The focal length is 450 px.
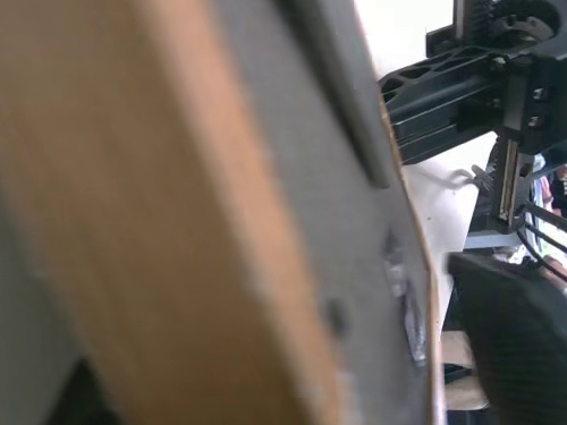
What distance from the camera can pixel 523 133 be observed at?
14.8 cm

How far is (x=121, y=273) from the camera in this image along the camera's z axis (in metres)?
0.047

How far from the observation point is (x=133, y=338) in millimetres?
49

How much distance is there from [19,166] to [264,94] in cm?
2.9

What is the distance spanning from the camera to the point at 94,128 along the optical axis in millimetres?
44

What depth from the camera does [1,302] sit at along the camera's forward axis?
6.0 centimetres

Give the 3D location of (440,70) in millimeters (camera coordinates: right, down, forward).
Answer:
(49, -44, 141)

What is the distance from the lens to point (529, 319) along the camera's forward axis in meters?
0.068

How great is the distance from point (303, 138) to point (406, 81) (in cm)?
8.4

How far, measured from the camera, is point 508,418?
71 millimetres

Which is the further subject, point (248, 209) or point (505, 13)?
point (505, 13)

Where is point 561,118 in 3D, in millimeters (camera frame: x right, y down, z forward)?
(91, -31, 147)

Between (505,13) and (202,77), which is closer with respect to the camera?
(202,77)

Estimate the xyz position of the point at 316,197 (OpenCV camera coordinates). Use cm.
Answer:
(0.5, -0.2, 6.3)

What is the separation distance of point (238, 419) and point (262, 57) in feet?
0.148

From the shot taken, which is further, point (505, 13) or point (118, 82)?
point (505, 13)

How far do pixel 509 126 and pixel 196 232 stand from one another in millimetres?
138

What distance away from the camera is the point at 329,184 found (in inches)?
2.80

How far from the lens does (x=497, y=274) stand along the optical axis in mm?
78

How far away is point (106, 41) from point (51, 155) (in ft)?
0.043
